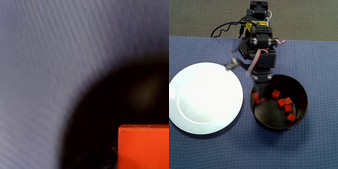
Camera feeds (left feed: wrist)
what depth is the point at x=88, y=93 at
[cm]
22.7 cm
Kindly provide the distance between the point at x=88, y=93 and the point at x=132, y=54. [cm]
4.5 cm
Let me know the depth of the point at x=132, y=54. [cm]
21.2 cm
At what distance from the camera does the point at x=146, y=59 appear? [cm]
21.0 cm
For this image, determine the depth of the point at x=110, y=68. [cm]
21.9 cm
